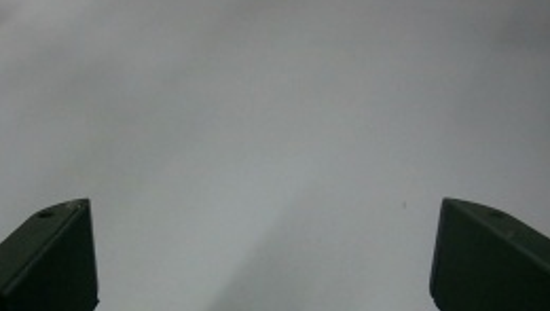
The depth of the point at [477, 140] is 20.6 cm.
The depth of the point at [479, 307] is 8.5 cm.
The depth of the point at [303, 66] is 22.2 cm.
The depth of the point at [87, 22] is 22.5 cm.
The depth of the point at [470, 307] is 8.7 cm.
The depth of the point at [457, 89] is 22.4 cm.
